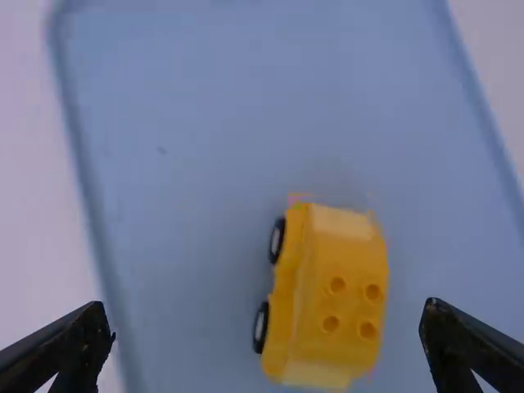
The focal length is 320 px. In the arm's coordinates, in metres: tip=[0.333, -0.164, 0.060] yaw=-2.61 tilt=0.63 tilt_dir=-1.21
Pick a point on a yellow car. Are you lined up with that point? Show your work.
Yellow car: at (327, 295)
Where the gripper would land, going straight down: (246, 287)
Offset right in the picture ≈ 0.029 m
Offset up in the picture ≈ 0.002 m
Picture right, in the arm's axes = (cos(yaw), sin(yaw)) = (cos(-2.61), sin(-2.61)) = (-0.862, -0.507)
Picture up, in the arm's axes = (-sin(yaw), cos(yaw)) = (0.507, -0.862)
Move = offset right * picture right + offset up * picture up = 0.029 * (-0.862, -0.507) + 0.002 * (0.507, -0.862) = (-0.024, -0.016) m
Target = tip + move = (0.333, -0.164) + (-0.024, -0.016) = (0.309, -0.180) m
Distance to move = sqrt((-0.024)^2 + (-0.016)^2) = 0.029 m
Lined up (within 0.02 m)? 0.029 >= 0.02, so no
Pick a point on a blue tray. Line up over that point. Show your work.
Blue tray: at (197, 107)
Where the gripper would land, going straight down: (246, 287)
Offset right in the picture ≈ -0.030 m
Offset up in the picture ≈ 0.111 m
Picture right, in the arm's axes = (cos(yaw), sin(yaw)) = (cos(-2.61), sin(-2.61)) = (-0.862, -0.507)
Picture up, in the arm's axes = (-sin(yaw), cos(yaw)) = (0.507, -0.862)
Move = offset right * picture right + offset up * picture up = -0.030 * (-0.862, -0.507) + 0.111 * (0.507, -0.862) = (0.082, -0.080) m
Target = tip + move = (0.333, -0.164) + (0.082, -0.080) = (0.415, -0.244) m
Distance to move = sqrt(0.082^2 + (-0.080)^2) = 0.115 m
Lined up already (within 0.02 m)? 0.115 >= 0.02, so no
